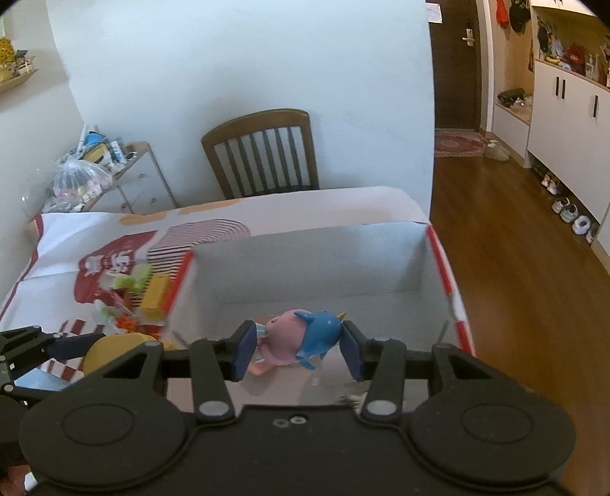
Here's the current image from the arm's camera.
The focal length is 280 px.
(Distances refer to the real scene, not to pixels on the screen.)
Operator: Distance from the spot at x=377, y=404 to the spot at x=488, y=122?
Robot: 120.1 in.
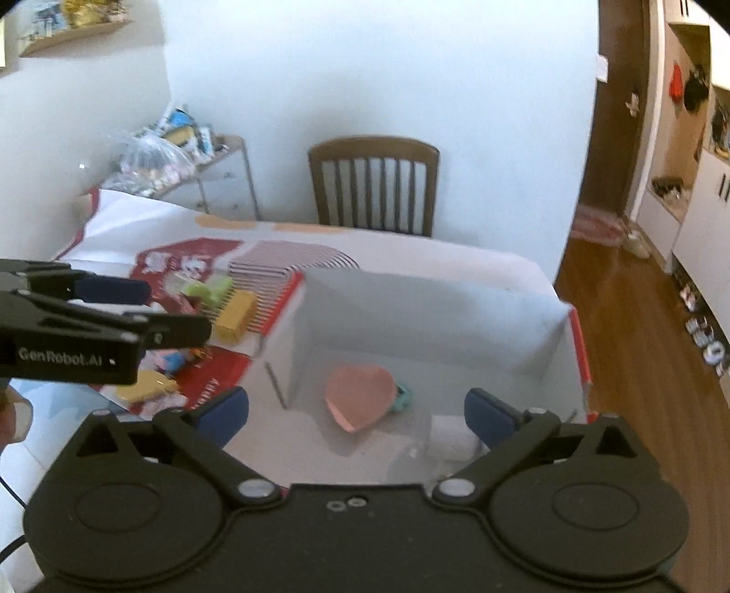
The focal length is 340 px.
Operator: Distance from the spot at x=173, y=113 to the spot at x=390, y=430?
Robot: 54.6 in.
